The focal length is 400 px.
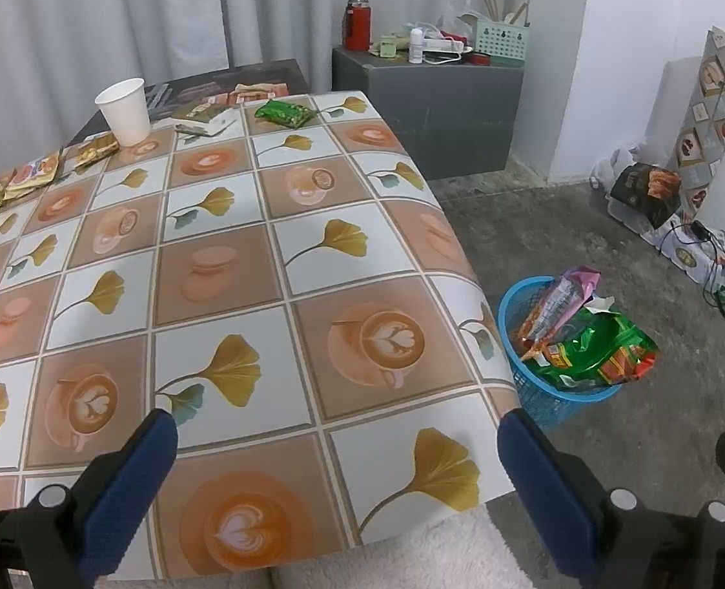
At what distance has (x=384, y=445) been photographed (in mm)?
206

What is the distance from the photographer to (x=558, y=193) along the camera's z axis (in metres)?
1.268

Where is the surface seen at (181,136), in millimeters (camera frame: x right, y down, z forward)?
(-234, -210, 453)

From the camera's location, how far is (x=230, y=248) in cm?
30.8

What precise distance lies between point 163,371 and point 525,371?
48.9cm

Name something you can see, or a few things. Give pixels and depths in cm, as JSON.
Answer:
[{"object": "green packet", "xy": [285, 114], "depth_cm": 46.6}, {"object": "small box", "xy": [203, 119], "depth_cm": 43.6}, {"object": "patterned tablecloth", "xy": [217, 285], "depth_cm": 28.0}, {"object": "white paper cup", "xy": [126, 110], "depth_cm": 40.7}]

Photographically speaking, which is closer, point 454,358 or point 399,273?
point 454,358

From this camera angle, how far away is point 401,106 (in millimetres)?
1016

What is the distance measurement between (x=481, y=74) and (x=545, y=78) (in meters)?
0.305

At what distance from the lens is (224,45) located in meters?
0.888

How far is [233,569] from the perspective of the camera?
0.503ft

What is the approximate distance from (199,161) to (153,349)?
0.813 ft

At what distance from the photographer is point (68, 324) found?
0.246 meters

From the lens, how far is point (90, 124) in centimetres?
66.9

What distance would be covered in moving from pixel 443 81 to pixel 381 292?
3.143 feet

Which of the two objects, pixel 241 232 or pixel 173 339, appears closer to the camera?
pixel 173 339

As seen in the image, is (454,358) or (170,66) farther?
(170,66)

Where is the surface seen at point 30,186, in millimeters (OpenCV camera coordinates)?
(-435, -150, 376)
